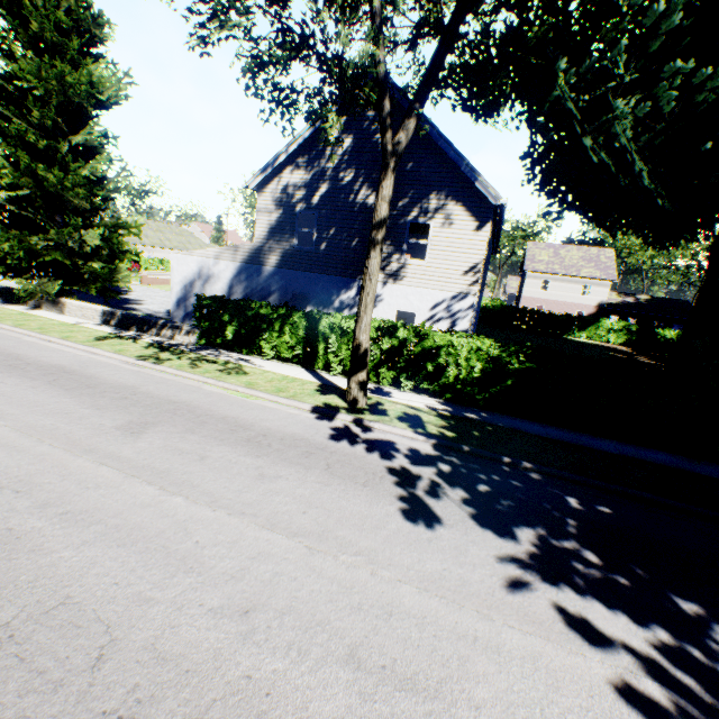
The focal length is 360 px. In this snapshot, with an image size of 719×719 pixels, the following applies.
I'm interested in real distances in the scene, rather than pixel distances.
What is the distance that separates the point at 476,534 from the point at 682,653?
254cm

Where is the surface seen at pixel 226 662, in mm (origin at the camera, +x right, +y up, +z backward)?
(-1293, -2941, -3492)

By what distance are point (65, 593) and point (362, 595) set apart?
3.31 metres

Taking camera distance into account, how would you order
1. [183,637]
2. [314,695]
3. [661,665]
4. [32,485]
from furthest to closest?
[32,485] → [661,665] → [183,637] → [314,695]

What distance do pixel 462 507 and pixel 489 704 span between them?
3.14 m

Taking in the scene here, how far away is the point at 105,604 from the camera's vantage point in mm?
3883

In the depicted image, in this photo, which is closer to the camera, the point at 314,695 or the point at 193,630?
the point at 314,695

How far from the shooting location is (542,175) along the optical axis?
24109 mm

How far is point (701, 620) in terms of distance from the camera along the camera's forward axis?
4695 mm

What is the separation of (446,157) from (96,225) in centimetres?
1679

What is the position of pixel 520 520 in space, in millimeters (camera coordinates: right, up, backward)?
(2815, -2815, -6277)

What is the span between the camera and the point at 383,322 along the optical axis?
43.2 feet

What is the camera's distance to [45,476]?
5770 mm

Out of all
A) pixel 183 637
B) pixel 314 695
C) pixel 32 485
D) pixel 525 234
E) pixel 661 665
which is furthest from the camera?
pixel 525 234

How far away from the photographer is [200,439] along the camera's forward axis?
24.7ft

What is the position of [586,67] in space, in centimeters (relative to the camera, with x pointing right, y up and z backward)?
(745, 955, -1177)

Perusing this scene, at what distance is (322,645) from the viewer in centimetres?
376

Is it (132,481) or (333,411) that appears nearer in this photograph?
(132,481)

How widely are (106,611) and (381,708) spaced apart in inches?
117

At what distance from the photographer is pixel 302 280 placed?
53.5 ft

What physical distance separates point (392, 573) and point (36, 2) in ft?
77.9

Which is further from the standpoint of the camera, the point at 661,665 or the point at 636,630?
the point at 636,630

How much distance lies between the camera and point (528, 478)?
25.6 ft
